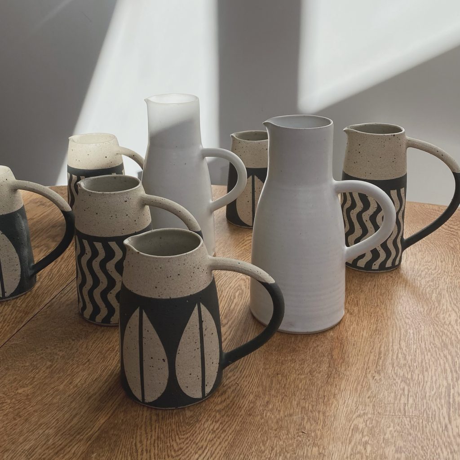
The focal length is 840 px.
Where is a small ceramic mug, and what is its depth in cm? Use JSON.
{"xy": [179, 318], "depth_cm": 82.7}
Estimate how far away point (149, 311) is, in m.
0.825
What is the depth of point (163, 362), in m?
0.834
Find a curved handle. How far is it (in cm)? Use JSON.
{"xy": [272, 294], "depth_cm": 84.5}
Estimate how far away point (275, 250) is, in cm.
95.7
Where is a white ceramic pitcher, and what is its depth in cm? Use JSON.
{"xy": [307, 225], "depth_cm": 94.4}
